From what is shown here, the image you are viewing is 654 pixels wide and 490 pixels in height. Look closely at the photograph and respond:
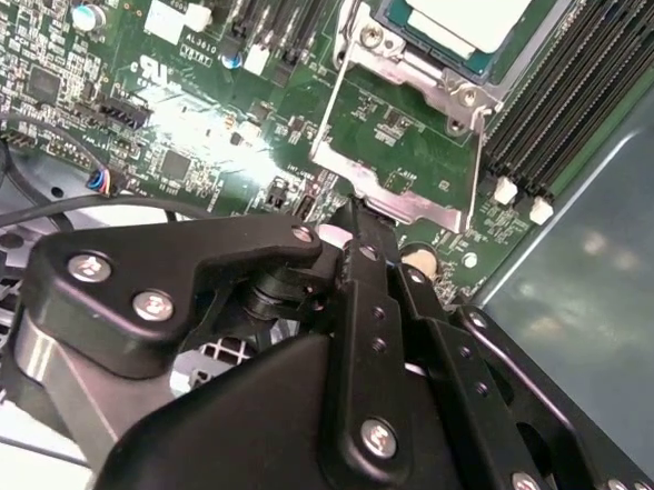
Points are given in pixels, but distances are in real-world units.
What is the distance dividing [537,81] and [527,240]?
7.5cm

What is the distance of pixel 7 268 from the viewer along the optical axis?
20.9 cm

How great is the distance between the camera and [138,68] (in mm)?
177

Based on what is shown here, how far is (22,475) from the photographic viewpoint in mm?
173

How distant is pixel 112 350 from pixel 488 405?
0.07 m

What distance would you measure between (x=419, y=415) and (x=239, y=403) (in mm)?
35

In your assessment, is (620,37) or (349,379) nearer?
(349,379)

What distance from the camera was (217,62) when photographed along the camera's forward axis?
0.18 metres

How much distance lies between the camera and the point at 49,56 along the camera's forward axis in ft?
0.57

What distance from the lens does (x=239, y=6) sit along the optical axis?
16.3 centimetres

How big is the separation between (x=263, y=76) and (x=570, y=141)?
0.439 ft

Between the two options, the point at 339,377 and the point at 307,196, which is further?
the point at 307,196

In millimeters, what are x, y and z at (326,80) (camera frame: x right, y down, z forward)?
(0, -67, 180)

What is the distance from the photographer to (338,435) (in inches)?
2.39

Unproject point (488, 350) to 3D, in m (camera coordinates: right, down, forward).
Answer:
(0.040, 0.026, 0.109)

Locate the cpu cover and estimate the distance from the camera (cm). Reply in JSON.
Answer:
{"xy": [422, 76], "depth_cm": 17.5}

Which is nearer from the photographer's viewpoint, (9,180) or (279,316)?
(279,316)

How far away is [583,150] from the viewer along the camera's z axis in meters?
0.20
